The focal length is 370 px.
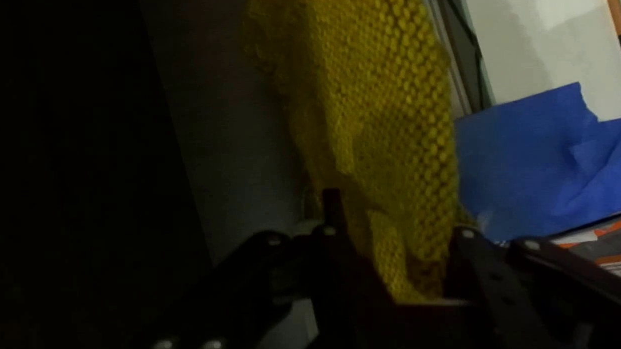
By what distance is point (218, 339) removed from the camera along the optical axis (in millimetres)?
81

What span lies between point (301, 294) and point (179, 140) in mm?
333

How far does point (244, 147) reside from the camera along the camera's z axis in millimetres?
416

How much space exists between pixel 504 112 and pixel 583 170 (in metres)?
0.045

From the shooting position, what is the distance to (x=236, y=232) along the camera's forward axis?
1.385 feet

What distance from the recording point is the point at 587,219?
0.174 m

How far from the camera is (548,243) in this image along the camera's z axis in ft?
0.390

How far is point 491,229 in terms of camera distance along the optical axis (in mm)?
175

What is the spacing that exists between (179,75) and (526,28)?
1.126 ft

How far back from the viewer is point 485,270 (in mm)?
99

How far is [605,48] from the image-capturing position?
17.8cm

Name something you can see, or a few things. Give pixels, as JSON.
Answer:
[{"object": "yellow knit cloth", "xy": [389, 105]}]

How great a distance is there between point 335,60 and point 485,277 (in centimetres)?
10.1

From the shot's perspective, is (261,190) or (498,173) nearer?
(498,173)

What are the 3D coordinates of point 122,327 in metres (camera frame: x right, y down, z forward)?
(-0.104, 0.084, 0.203)

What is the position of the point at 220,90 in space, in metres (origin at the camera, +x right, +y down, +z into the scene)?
(-0.101, -0.094, 0.412)

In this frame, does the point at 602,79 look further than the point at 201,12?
No
